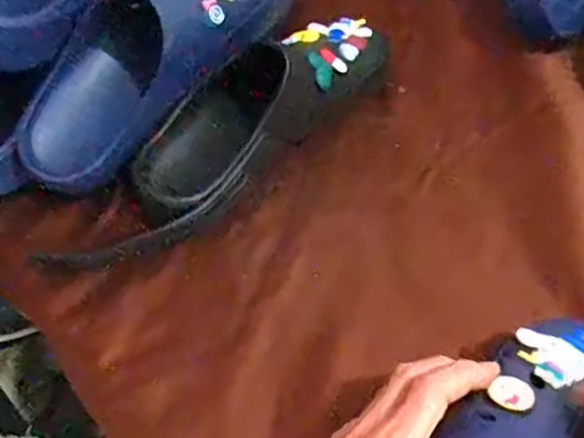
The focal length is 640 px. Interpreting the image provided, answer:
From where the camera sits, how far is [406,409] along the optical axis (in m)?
0.347

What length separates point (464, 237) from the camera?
0.528 metres

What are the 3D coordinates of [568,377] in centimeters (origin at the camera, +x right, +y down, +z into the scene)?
(15.9, 9.1, 38.9)

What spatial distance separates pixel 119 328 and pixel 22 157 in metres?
0.169

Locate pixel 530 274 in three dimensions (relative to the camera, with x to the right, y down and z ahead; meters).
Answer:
(0.179, 0.041, 0.503)

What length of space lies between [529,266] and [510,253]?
1.7 cm

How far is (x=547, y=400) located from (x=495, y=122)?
0.965ft

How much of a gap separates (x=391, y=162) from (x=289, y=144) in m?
0.092

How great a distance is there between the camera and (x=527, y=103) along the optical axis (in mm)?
610

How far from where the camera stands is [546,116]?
0.599 meters

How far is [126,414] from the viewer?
47.4cm

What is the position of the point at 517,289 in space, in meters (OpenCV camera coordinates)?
(0.167, 0.052, 0.496)

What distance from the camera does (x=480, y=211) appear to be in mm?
543

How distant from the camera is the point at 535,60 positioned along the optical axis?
64.0 cm

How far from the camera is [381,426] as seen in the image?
35.0 centimetres

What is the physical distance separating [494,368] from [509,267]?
0.157 metres

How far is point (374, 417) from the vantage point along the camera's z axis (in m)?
0.357

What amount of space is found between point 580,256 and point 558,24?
26.7 centimetres
